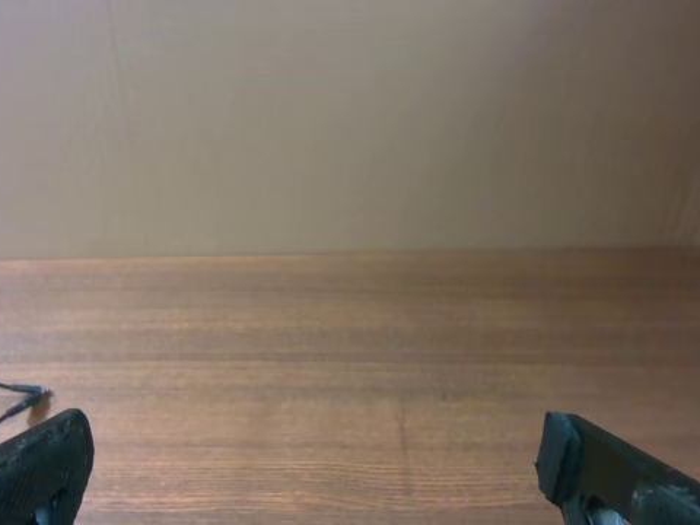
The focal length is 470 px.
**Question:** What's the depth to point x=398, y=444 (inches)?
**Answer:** around 13.3 in

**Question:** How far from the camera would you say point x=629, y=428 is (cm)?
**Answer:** around 35.8 cm

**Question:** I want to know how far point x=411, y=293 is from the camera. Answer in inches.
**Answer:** around 21.2 in

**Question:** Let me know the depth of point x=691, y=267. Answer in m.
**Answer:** around 0.612 m

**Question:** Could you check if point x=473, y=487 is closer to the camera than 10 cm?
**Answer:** no

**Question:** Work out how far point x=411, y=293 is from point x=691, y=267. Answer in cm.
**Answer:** around 36.7 cm

